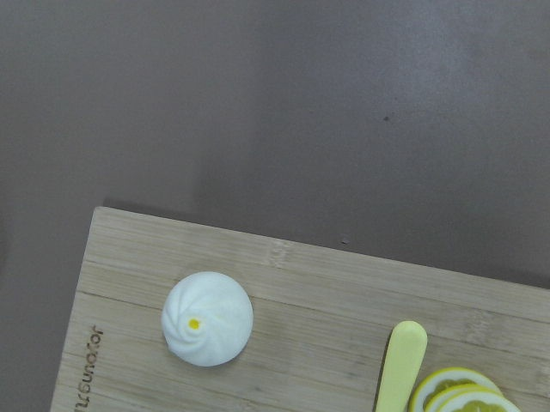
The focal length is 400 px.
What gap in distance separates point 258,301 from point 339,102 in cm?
15.3

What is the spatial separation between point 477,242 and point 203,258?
0.18 metres

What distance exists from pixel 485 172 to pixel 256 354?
0.20 metres

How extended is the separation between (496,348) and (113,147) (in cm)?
30.1

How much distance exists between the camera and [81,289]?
0.28 m

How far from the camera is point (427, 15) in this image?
29.0 centimetres

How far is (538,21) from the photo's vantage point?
278 millimetres

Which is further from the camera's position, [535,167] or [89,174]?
[89,174]

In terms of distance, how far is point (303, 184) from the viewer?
287mm

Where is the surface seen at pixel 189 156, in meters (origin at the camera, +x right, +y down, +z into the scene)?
(-0.064, -0.037, 0.301)

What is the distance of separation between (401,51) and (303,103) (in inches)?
3.15

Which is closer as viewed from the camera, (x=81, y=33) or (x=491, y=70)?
(x=491, y=70)

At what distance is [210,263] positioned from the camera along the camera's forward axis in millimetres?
270

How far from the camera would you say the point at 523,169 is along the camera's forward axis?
268 millimetres

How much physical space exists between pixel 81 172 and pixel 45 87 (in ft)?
0.26

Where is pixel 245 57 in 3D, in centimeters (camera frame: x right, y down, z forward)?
(-2.2, -11.4, 30.5)

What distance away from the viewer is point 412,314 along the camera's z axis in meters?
0.25

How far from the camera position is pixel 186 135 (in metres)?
0.30

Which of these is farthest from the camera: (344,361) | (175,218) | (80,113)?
(80,113)

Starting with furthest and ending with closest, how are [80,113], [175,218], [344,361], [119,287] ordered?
1. [80,113]
2. [175,218]
3. [119,287]
4. [344,361]

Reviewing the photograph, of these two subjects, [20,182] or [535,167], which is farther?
[20,182]

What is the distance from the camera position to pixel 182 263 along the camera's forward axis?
0.27 meters

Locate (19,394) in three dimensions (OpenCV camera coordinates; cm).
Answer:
(-18.9, 14.1, 29.4)
